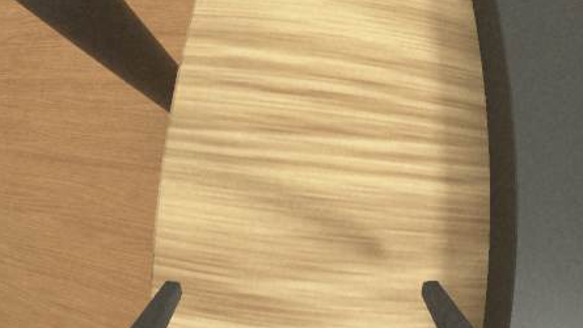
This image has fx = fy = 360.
Input: To grab pixel <358, 255>, do I steer left or right?
Output: Right.
Input: How far left or right should I steer the arm to line up with pixel <258, 305>?
Output: Left: 1.7 centimeters.
Input: Would pixel <358, 255> remain out ahead of the end effector after it moves 3 centimeters forward? (yes/no)
Output: No.
